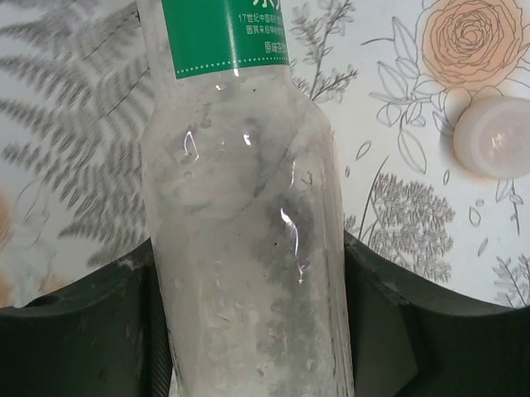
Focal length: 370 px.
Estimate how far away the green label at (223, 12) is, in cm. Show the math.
Actual span ≈ 3.0 cm
Endpoints: (166, 21), (279, 5)
Span in the image = √((279 - 166)² + (21 - 5)²) = 114 px
Depth = focal length · actual span / span in the image = 370 · 3.0 / 114 = 9.7 cm
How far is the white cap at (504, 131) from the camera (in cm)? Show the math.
Actual span ≈ 3.1 cm
Endpoints: (493, 178), (512, 97)
Span in the image = √((512 - 493)² + (178 - 97)²) = 83 px
Depth = focal length · actual span / span in the image = 370 · 3.1 / 83 = 13.8 cm
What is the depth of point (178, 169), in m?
0.092
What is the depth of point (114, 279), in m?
0.087
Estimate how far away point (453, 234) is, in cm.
16.3
